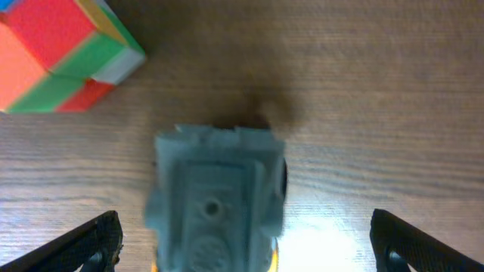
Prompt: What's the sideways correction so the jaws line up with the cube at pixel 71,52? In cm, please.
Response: 6.2 cm to the left.

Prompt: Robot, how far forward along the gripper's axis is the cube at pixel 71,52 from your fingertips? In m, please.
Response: 0.022 m forward.

